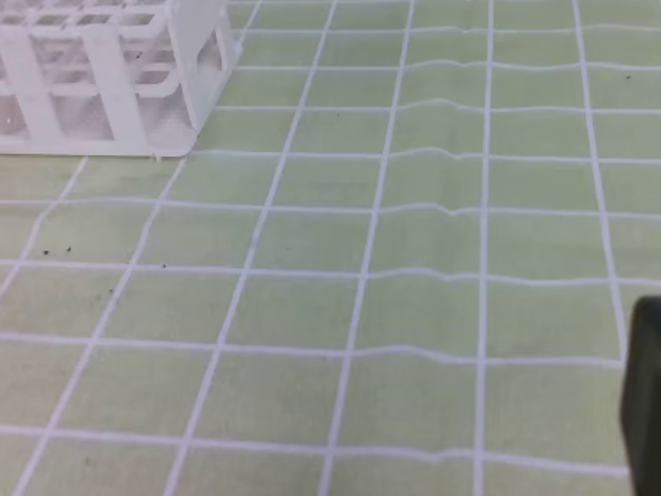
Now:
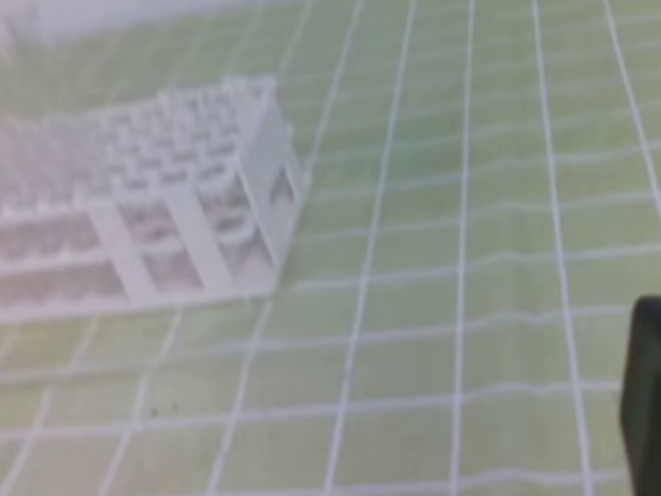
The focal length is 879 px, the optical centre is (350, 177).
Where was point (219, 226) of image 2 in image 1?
[139, 78]
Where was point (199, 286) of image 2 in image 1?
[109, 137]
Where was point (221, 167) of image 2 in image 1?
[148, 16]
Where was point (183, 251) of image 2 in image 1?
[96, 98]
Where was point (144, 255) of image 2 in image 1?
[52, 96]
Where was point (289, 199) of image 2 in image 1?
[216, 65]
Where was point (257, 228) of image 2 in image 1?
[179, 87]
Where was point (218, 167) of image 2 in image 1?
[145, 15]
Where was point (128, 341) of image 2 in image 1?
[26, 182]
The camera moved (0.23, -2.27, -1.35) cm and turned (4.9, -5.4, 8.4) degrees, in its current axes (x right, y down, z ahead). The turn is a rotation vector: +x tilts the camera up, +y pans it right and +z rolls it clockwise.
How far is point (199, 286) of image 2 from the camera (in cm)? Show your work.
In image 1: (109, 137)
Lens distortion: small
Without the rotation = (109, 137) rotated by (-4.9, 5.4, -8.4) degrees = (198, 241)
Disparity in y = 241 - 286 = -45 px
Pixels from centre = 241 - 177 = 64 px
Depth = (focal length · move down - pixels from centre · move ahead) / disparity = (879 · (-2.27) - 64 · (-1.35)) / (-45) = (-1995.33 - (-86.4)) / (-45) = -1908.93 / (-45) = 42.4 cm
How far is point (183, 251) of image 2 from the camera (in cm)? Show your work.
In image 1: (96, 98)
Lens distortion: small
Without the rotation = (96, 98) rotated by (-4.9, 5.4, -8.4) degrees = (181, 205)
Disparity in y = 205 - 251 = -46 px
Pixels from centre = 205 - 177 = 28 px
Depth = (focal length · move down - pixels from centre · move ahead) / disparity = (879 · (-2.27) - 28 · (-1.35)) / (-46) = (-1995.33 - (-37.8)) / (-46) = -1957.53 / (-46) = 42.6 cm
